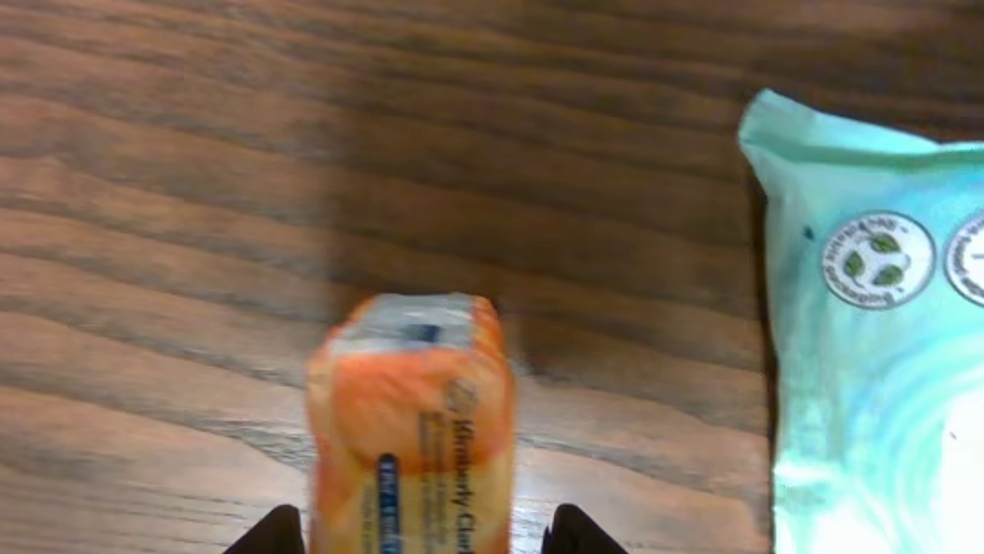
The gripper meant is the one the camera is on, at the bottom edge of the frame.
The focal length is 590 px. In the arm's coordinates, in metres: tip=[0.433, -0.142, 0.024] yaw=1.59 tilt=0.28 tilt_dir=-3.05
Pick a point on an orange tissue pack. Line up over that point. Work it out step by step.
Orange tissue pack: at (414, 476)
Spot straight below the gripper: (415, 538)
Error right in the image ≈ 0.000 m
Error up in the image ≈ 0.019 m
Image right, in the arm's axes = (cos(yaw), sin(yaw)) = (cos(1.59), sin(1.59)) = (-0.019, 1.000)
Image up, in the arm's axes = (-sin(yaw), cos(yaw)) = (-1.000, -0.019)
Move = error right × image right + error up × image up = 0.000 × (-0.019, 1.000) + 0.019 × (-1.000, -0.019) = (-0.019, 0.000) m
Target = tip + move = (0.433, -0.142) + (-0.019, 0.000) = (0.414, -0.142) m
Distance to move = √((-0.019)² + 0.000²) = 0.019 m
Lined up before the move (within 0.02 m)? 0.019 < 0.02, so yes
